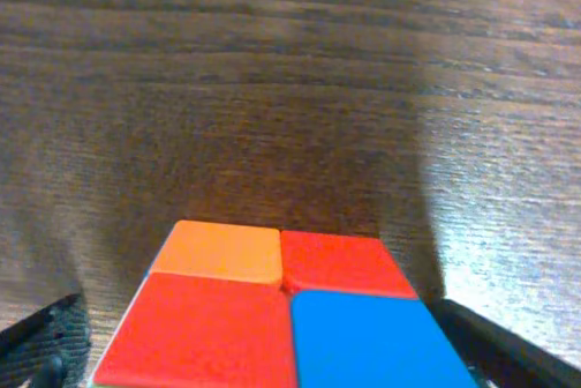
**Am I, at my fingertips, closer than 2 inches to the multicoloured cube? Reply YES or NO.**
YES

